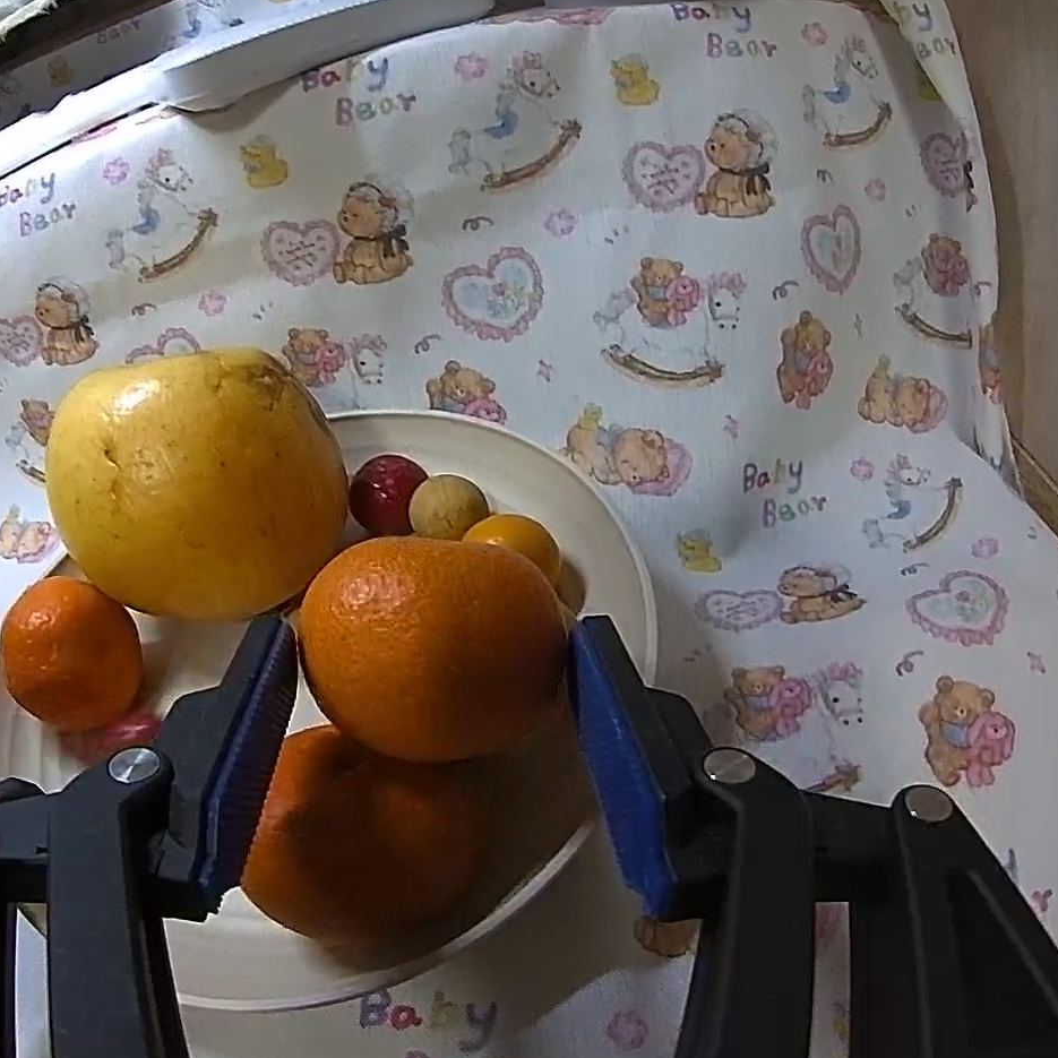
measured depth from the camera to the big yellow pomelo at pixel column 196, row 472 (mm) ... 165
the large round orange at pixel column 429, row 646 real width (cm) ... 5
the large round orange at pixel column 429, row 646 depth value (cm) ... 11
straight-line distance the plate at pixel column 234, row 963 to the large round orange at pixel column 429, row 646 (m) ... 0.09
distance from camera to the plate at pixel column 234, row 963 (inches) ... 4
